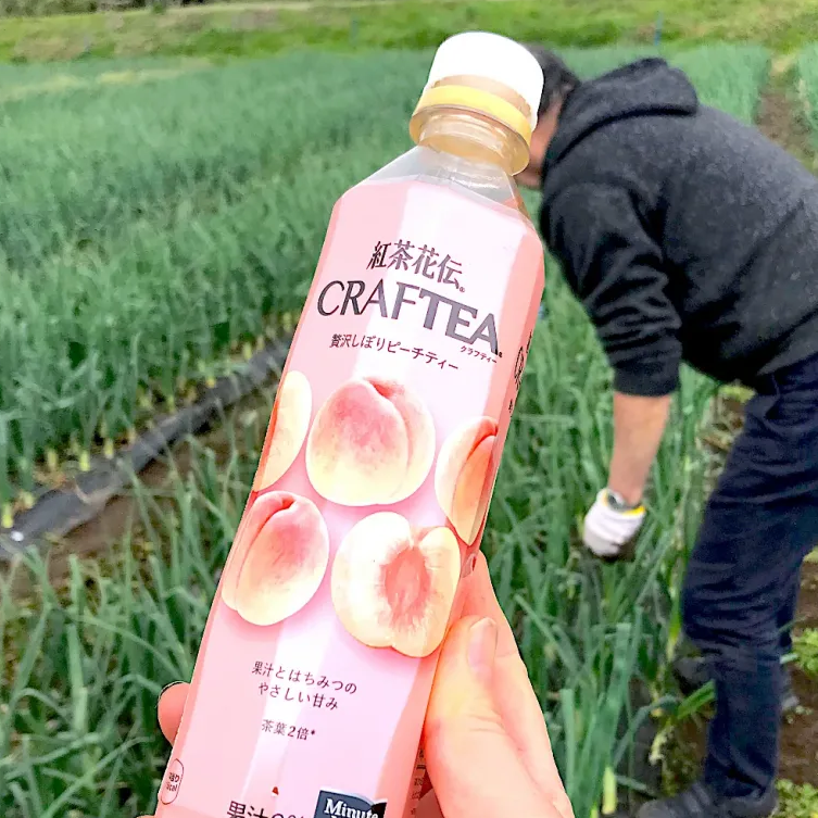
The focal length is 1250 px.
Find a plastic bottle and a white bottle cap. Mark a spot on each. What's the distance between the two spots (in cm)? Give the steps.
Plastic bottle: pixel (372, 492), depth ≈ 30.4 cm
White bottle cap: pixel (491, 64), depth ≈ 32.1 cm
Gap in the image plane ≈ 11.4 cm
Depth gap = 32.1 - 30.4 = 1.7 cm
Straight-line distance = √(gap in the image plane² + depth gap²) = √(11.4² + 1.7²) = 11.5 cm
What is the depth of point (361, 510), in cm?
30.4
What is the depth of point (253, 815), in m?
0.292
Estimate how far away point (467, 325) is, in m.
0.309
